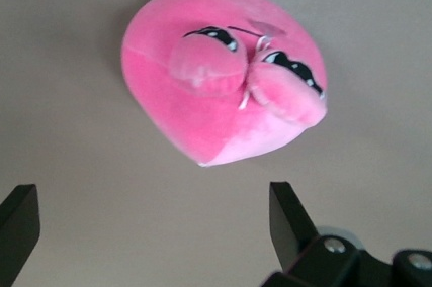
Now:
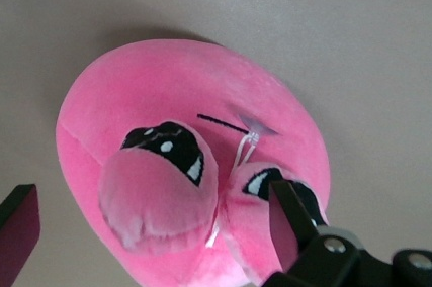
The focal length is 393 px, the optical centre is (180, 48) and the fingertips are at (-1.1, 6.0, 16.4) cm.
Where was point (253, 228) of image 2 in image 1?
[272, 78]
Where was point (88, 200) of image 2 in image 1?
[154, 97]
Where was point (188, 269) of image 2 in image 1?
[229, 126]
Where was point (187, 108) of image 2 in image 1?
[220, 22]
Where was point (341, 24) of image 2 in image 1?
out of view
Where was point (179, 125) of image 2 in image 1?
[218, 27]
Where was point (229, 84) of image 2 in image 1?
[247, 8]
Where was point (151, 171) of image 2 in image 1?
[206, 44]
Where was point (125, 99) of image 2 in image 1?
[176, 20]
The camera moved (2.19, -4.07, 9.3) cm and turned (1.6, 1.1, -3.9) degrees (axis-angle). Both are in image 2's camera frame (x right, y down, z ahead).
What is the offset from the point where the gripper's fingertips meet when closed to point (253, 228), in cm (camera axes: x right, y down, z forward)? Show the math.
Same point in image 1: (272, 78)
Lens distortion: small
Without the rotation = (272, 78) rotated by (-1.6, -1.1, 3.9) degrees = (262, 95)
Parallax in y = 95 - 228 = -133 px
Pixels from centre = 95 - 48 = 47 px
Depth = (focal length * move down - pixels from centre * move ahead) / parallax = (393 * (-4.07) - 47 * 9.3) / (-133) = (-1599.51 - 437.1) / (-133) = -2036.61 / (-133) = 15.3 cm
Right of the camera = (x - centre x) * depth / focal length = (253 - 180) * 15.3 / 393 = 2.8 cm
Down from the camera = (y - centre y) * depth / focal length = (228 - 48) * 15.3 / 393 = 7.0 cm
From the fingertips = (right, down, depth) - fingertips = (2.8, 7.0, 15.3) - (-1.1, 6.0, 16.4) = (3.9, 1.0, -1.1) cm
Would the fingertips close on that exact spot? maybe
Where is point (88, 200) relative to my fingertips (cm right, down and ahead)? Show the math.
Same point in image 1: (154, 97)
Lens distortion: small
Without the rotation = (154, 97) rotated by (-1.6, -1.1, 3.9) degrees = (143, 106)
Parallax in y = 106 - 200 = -94 px
Pixels from centre = 106 - 48 = 58 px
Depth = (focal length * move down - pixels from centre * move ahead) / parallax = (393 * (-4.07) - 58 * 9.3) / (-94) = (-1599.51 - 539.4) / (-94) = -2138.91 / (-94) = 22.8 cm
Right of the camera = (x - centre x) * depth / focal length = (88 - 180) * 22.8 / 393 = -5.3 cm
Down from the camera = (y - centre y) * depth / focal length = (200 - 48) * 22.8 / 393 = 8.8 cm
From the fingertips = (right, down, depth) - fingertips = (-5.3, 8.8, 22.8) - (-1.1, 6.0, 16.4) = (-4.2, 2.8, 6.4) cm
Would the fingertips close on that exact spot? no
